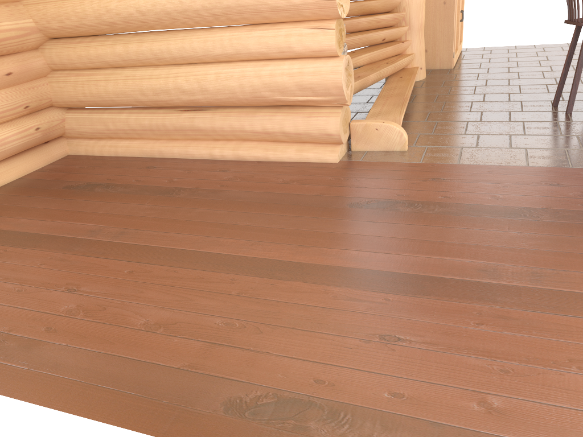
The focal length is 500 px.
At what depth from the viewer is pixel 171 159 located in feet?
16.4

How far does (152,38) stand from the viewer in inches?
182

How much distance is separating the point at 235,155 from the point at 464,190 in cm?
213

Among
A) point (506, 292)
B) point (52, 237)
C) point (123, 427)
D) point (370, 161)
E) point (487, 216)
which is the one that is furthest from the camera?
point (370, 161)

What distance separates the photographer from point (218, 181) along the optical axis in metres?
4.32

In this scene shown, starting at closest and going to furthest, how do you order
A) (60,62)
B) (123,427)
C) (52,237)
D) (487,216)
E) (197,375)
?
1. (123,427)
2. (197,375)
3. (487,216)
4. (52,237)
5. (60,62)

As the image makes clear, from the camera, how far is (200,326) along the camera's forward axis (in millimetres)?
2508

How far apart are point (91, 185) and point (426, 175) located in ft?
9.55

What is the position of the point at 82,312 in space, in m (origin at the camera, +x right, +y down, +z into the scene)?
(-1.12, 0.51, 2.72)

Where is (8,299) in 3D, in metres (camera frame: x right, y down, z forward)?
(-1.64, 0.47, 2.92)

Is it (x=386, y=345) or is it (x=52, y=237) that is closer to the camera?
(x=386, y=345)

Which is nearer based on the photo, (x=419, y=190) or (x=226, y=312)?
(x=226, y=312)

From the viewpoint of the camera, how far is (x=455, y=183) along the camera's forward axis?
3.78 m

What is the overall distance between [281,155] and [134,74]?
1663 mm

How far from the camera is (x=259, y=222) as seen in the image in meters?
3.51

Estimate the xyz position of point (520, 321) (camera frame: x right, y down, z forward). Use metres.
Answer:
(1.04, 0.47, 2.31)

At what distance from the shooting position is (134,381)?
2.20 meters

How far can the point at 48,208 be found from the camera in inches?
163

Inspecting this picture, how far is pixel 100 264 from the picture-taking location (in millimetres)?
3191

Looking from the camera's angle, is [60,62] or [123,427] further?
[60,62]

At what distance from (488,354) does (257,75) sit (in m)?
3.09

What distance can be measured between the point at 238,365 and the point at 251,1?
9.89 ft

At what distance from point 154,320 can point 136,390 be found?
492mm
